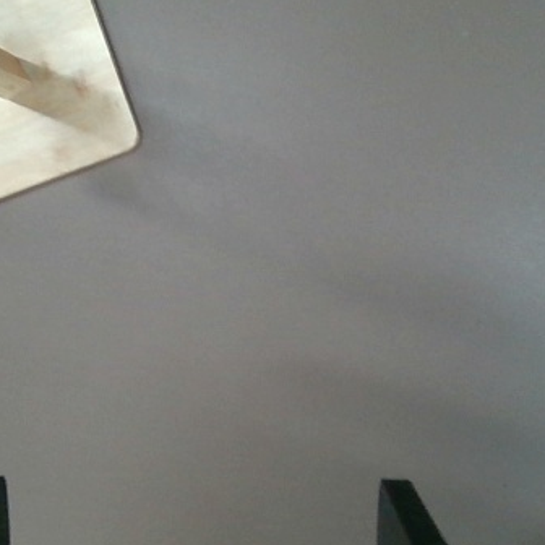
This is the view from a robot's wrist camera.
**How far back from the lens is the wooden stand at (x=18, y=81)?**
Around 0.474 m

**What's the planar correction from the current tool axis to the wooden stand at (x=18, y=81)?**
Left 0.152 m, up 0.181 m

